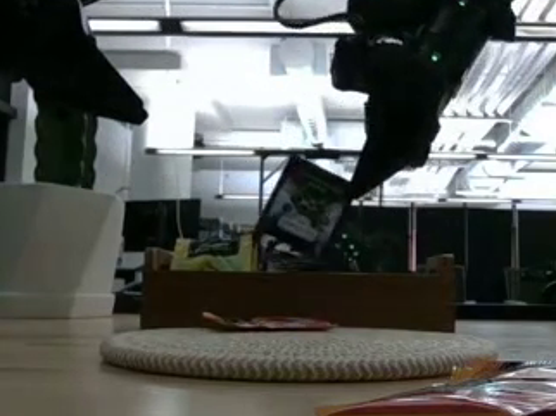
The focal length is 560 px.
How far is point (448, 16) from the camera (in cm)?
49.7
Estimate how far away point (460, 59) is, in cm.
49.4
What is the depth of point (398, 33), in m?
0.530
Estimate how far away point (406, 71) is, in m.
0.416
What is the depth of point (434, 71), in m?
0.415
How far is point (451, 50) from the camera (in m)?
0.490
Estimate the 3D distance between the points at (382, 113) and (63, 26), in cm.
23.9
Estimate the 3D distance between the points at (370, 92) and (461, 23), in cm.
10.2
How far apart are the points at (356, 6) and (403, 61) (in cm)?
15.3
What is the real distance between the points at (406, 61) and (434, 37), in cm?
9.3
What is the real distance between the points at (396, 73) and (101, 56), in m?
0.203
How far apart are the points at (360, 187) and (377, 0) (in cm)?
18.0
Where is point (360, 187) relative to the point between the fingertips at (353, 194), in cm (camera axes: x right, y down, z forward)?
0.6, -0.6, -0.5
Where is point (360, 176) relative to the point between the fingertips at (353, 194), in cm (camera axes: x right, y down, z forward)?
0.6, -1.5, -0.6
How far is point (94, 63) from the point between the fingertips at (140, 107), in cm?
4.0
